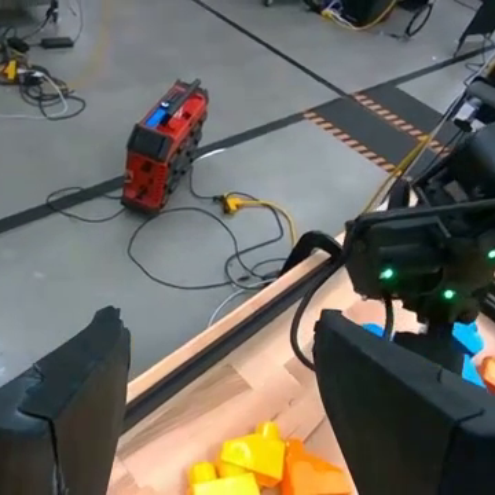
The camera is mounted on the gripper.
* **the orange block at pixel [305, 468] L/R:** Right.
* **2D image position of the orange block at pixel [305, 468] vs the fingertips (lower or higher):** Lower.
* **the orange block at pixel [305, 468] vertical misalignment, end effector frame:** Down: 303 mm.
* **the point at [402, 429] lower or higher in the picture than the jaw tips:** Lower.
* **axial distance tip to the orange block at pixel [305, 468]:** 250 mm.
